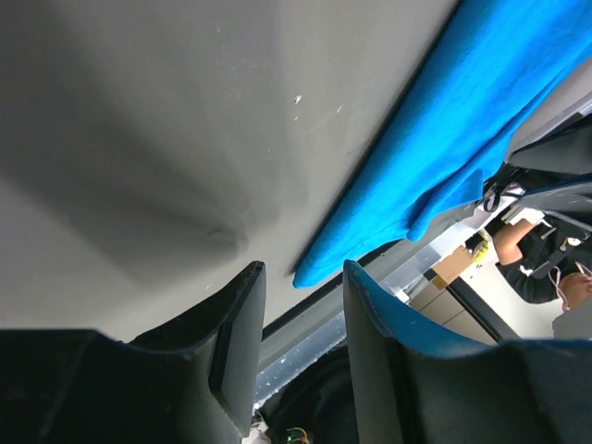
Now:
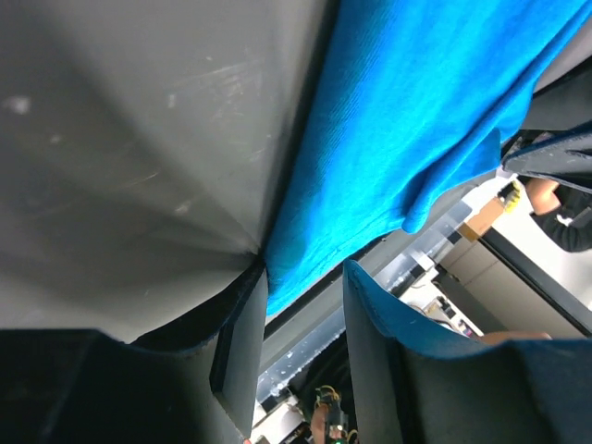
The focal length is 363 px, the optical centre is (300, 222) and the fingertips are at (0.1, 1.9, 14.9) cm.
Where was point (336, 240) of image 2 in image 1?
[363, 234]
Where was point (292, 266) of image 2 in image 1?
[331, 246]
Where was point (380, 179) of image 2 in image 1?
[403, 190]
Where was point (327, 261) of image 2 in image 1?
[353, 251]
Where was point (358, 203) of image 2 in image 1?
[385, 206]
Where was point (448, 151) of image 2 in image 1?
[448, 177]
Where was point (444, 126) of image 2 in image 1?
[451, 155]
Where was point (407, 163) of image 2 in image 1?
[422, 179]
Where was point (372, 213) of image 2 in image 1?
[391, 217]
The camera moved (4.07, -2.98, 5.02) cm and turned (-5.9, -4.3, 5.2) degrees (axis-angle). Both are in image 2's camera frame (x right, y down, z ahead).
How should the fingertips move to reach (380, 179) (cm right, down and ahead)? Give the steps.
In image 1: (403, 190)
Lens distortion: small
Without the rotation = (403, 190) rotated by (5.9, 4.3, -5.2) degrees = (430, 140)
Parallax in x = 430 - 380 = 50 px
Pixels from centre = 430 - 300 = 130 px
Depth = (focal length × move right - pixels from centre × move ahead) / parallax = (363 × 4.07 - 130 × 5.02) / 50 = (1477.41 - 652.6) / 50 = 824.81 / 50 = 16.5 cm
Right of the camera = (x - centre x) × depth / focal length = (380 - 300) × 16.5 / 363 = 3.6 cm
Down from the camera = (y - centre y) × depth / focal length = (179 - 222) × 16.5 / 363 = -2.0 cm
From the fingertips = (right, down, depth) - fingertips = (3.6, -2.0, 16.5) - (0.1, 1.9, 14.9) = (3.5, -3.9, 1.6) cm
Between the fingers? no
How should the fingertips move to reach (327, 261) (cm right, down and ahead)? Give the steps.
In image 1: (353, 251)
Lens distortion: small
Without the rotation = (353, 251) rotated by (5.9, 4.3, -5.2) degrees = (382, 208)
Parallax in x = 382 - 327 = 55 px
Pixels from centre = 382 - 300 = 82 px
Depth = (focal length × move right - pixels from centre × move ahead) / parallax = (363 × 4.07 - 82 × 5.02) / 55 = (1477.41 - 411.64) / 55 = 1065.77 / 55 = 19.4 cm
Right of the camera = (x - centre x) × depth / focal length = (327 - 300) × 19.4 / 363 = 1.4 cm
Down from the camera = (y - centre y) × depth / focal length = (261 - 222) × 19.4 / 363 = 2.1 cm
From the fingertips = (right, down, depth) - fingertips = (1.4, 2.1, 19.4) - (0.1, 1.9, 14.9) = (1.3, 0.2, 4.5) cm
Between the fingers? no
